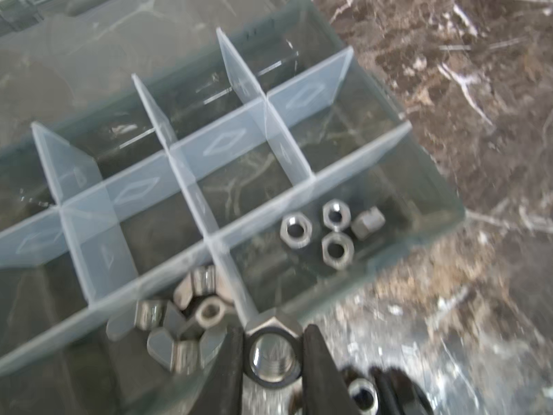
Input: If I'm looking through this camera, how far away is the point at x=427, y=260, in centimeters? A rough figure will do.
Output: approx. 19 cm
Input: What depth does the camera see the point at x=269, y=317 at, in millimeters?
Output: approx. 87 mm
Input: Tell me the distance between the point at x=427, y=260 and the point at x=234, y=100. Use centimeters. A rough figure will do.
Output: approx. 21 cm
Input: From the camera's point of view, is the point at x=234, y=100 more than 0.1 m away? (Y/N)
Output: Y
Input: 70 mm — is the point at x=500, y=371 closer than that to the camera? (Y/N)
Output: N
